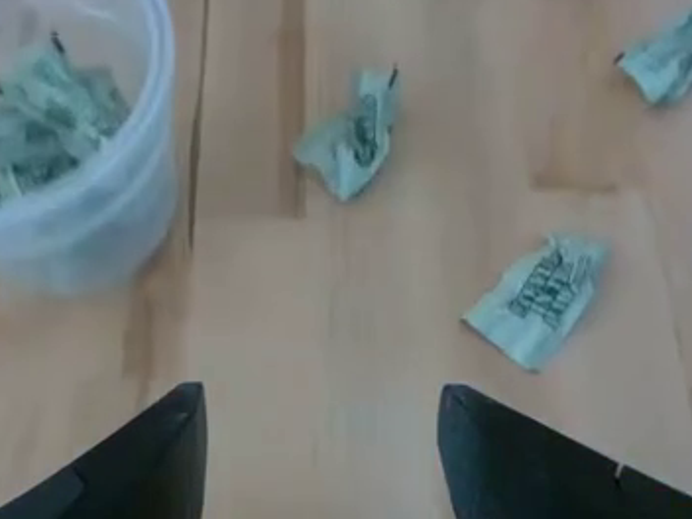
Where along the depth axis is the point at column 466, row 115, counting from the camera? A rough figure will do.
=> 0.27 m.
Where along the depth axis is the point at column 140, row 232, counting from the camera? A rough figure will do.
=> 0.20 m.
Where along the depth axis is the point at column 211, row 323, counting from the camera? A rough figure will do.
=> 0.23 m.
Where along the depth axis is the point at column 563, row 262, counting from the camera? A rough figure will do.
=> 0.24 m.
